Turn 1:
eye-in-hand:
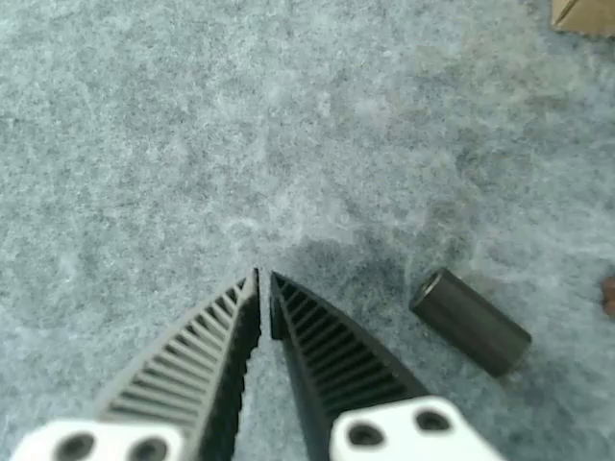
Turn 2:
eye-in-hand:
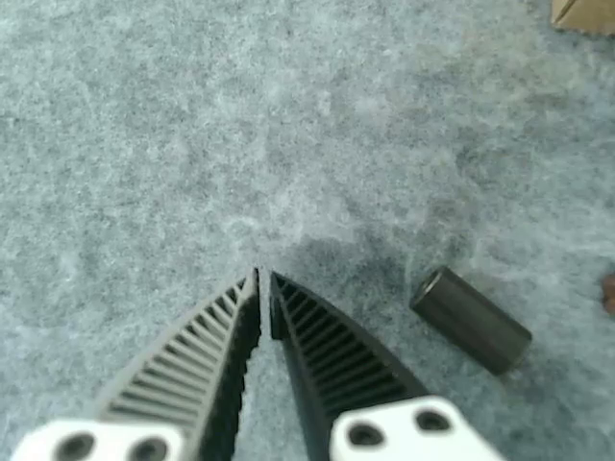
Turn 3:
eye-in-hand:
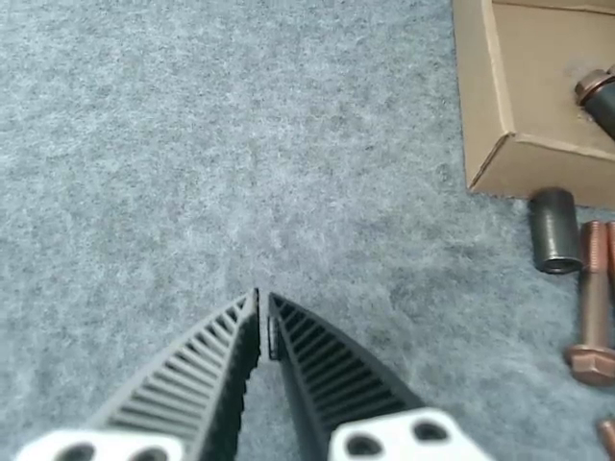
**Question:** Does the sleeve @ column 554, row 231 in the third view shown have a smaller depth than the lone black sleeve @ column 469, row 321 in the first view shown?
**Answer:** No.

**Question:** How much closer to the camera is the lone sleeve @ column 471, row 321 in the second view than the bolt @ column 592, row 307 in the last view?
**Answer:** 3.7 cm.

